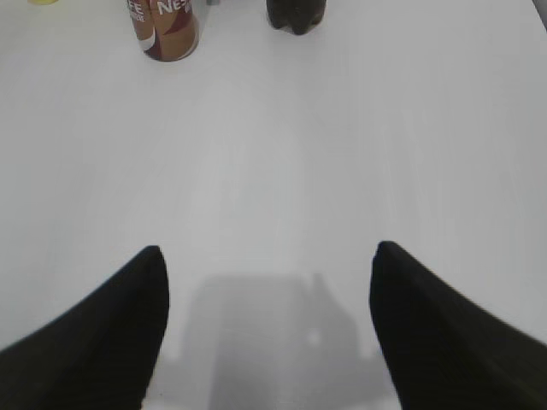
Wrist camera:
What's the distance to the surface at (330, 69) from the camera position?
0.371 m
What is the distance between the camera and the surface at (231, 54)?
0.381 m
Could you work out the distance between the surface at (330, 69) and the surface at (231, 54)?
0.091 m
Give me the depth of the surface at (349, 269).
0.277 m
